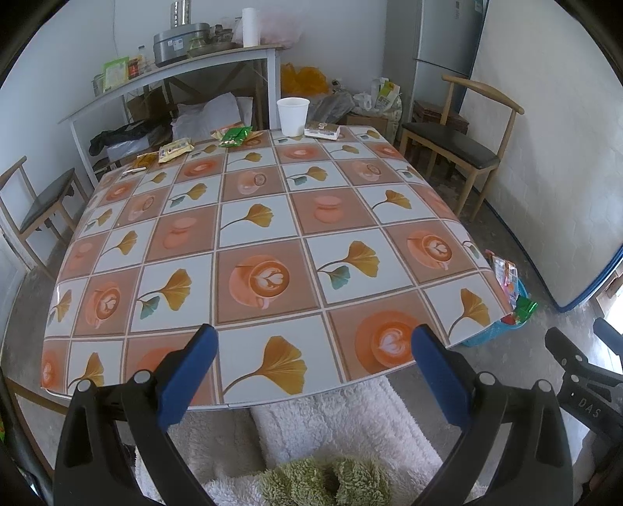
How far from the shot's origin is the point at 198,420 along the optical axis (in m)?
0.207

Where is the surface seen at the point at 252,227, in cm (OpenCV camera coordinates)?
(-7.1, -4.2, 28.0)

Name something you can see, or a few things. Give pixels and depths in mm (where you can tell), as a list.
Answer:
- shelf table (173, 71)
- white paper cup (292, 116): 450 mm
- green wrapper (234, 136): 427 mm
- flat packet (322, 130): 468 mm
- patterned table (272, 241): 263 mm

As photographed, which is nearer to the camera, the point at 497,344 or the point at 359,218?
the point at 359,218

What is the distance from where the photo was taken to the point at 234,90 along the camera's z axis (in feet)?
4.297

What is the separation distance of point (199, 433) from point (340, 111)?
5.037ft

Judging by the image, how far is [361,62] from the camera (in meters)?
1.503

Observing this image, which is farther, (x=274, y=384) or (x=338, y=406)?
(x=338, y=406)

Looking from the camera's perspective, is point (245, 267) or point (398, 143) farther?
point (398, 143)

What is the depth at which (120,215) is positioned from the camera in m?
0.306

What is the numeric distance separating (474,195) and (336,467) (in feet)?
5.301

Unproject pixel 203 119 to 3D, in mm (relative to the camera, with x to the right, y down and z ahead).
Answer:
(-646, -852, 1139)

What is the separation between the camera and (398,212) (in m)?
0.305

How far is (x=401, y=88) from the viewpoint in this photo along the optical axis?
4.473 feet

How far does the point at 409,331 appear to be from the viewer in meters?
0.191

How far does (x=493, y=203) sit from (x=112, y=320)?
1682 millimetres

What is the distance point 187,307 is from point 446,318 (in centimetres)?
24.8

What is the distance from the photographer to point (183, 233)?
0.273m
